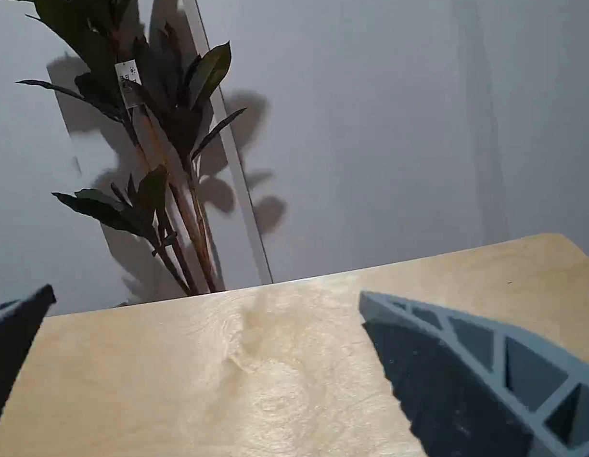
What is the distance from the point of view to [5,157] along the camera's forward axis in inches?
64.97

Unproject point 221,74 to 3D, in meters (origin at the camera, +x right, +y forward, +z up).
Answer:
(-0.197, 1.281, 0.432)

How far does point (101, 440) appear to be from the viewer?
1.165 feet

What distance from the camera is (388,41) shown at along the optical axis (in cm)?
148.4

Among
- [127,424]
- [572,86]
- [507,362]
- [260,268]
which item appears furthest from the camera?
[260,268]

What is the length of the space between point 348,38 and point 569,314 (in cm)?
129.3

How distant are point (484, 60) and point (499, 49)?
5.3 cm

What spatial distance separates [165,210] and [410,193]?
2.786 ft

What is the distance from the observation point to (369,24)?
146.3 centimetres

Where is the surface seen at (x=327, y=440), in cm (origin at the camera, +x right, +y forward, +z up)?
(2.4, 32.3, -14.2)

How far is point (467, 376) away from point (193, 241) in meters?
1.401

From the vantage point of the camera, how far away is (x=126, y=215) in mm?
1276

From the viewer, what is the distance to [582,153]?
4.693ft

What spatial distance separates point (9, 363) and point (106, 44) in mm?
1186

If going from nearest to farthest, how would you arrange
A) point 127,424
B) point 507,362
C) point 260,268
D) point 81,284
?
point 507,362, point 127,424, point 260,268, point 81,284

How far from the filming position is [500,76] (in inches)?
52.92

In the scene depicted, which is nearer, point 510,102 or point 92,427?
point 92,427

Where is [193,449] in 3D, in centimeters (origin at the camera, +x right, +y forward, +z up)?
(-6.9, 33.5, -16.0)

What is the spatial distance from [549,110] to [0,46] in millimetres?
1850

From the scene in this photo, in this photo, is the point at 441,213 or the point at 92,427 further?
the point at 441,213

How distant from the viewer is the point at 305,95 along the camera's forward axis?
1.559m

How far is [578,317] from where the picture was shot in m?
0.371

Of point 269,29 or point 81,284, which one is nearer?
point 269,29
